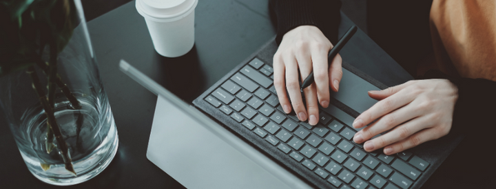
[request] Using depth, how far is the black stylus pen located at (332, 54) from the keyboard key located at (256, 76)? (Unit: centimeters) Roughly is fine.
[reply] Just about 11 cm.
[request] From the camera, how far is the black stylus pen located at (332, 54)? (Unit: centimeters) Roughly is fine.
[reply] Roughly 65 cm.
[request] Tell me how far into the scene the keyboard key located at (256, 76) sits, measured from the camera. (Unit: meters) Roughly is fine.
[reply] 0.64 m from the camera.
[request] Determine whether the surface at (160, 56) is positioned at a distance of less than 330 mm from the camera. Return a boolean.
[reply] false
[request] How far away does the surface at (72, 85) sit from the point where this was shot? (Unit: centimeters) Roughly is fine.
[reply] It's roughly 49 cm from the lens.
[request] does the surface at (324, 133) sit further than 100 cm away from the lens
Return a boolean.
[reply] false
